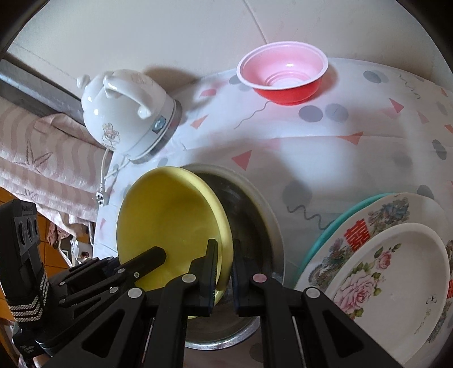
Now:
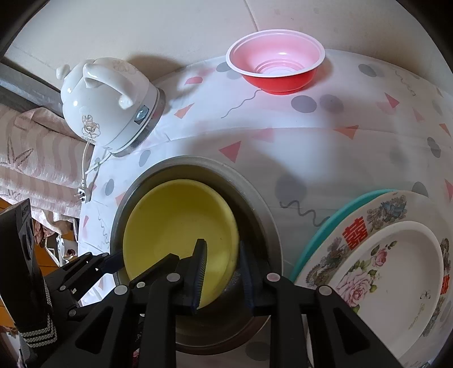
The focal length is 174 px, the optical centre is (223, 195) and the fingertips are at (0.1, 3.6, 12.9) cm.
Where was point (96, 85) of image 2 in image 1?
[116, 96]
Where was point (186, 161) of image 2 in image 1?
[200, 168]
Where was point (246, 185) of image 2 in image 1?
[254, 191]
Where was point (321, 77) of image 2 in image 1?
[327, 86]
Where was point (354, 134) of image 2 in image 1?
[358, 140]
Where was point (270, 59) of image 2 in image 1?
[278, 71]
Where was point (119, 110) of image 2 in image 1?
[138, 120]
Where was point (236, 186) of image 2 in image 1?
[245, 192]
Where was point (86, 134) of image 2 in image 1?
[106, 140]
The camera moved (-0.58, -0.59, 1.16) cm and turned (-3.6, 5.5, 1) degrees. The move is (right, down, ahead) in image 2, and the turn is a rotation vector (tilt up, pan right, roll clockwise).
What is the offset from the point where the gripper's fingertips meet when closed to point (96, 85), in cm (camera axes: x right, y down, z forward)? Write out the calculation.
Same point in image 1: (116, 96)
Lens distortion: too large to triangulate
Depth by eye ≈ 14.4 cm
Right of the camera ≈ -16.4 cm
Down from the camera ≈ -14.2 cm
Offset = (right, down, depth) - fingertips = (-16.4, -14.2, 14.4) - (0.1, 3.6, 12.9) = (-16.5, -17.8, 1.5) cm
Would closing now pinch that exact spot? no
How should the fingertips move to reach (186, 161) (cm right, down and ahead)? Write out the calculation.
Same point in image 1: (200, 168)
Lens distortion: small
With the camera's turn undone = (200, 168) rotated by (3.6, -5.5, -1) degrees = (182, 157)
Disparity in x = 182 - 186 = -4 px, too small to triangulate
Depth by eye ≈ 15.0 cm
Right of the camera = (x - centre x) · depth / focal length = (186 - 223) · 15.0 / 174 = -3.2 cm
Down from the camera = (y - centre y) · depth / focal length = (161 - 195) · 15.0 / 174 = -2.9 cm
Offset = (right, down, depth) - fingertips = (-3.2, -2.9, 15.0) - (0.1, 3.6, 12.9) = (-3.3, -6.5, 2.1) cm
Would closing now pinch that exact spot? no
